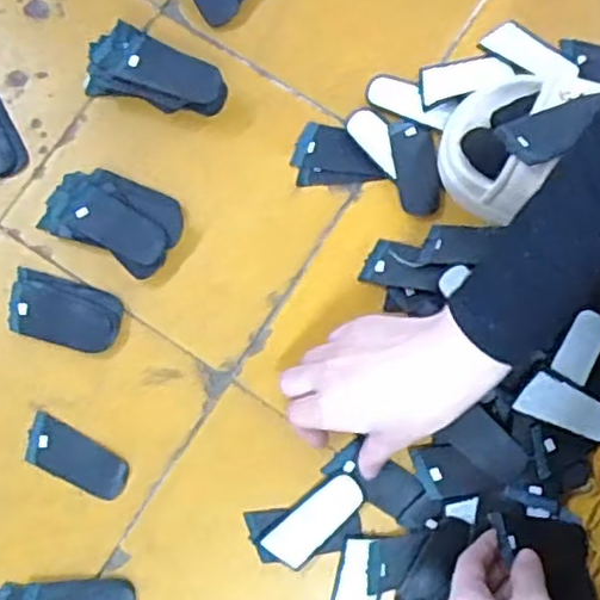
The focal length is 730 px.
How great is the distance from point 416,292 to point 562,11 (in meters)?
0.246

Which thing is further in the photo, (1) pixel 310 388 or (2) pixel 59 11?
(2) pixel 59 11

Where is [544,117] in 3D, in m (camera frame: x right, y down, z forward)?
(0.153, -0.114, 0.455)

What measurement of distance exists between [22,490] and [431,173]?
353mm

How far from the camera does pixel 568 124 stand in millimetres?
449

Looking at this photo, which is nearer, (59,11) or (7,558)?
(7,558)

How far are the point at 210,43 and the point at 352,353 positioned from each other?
26.0cm

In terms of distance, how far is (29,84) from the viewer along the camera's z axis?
0.528 meters

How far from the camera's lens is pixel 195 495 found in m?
0.486

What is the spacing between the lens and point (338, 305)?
1.660 ft

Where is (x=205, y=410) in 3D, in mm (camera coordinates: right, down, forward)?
(-64, 75, 496)

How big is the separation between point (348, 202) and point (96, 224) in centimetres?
17.6

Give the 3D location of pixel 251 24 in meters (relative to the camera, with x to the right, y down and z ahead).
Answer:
(-0.036, -0.203, 0.535)

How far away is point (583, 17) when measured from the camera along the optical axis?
1.781 ft

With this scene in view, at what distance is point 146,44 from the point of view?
503 mm

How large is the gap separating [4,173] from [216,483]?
26.5 centimetres

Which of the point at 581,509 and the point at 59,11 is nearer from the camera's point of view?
the point at 581,509

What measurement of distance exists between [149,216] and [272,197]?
88 mm

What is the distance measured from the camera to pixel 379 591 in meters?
0.476

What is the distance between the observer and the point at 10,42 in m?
0.536

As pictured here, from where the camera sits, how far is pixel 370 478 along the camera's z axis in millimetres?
486
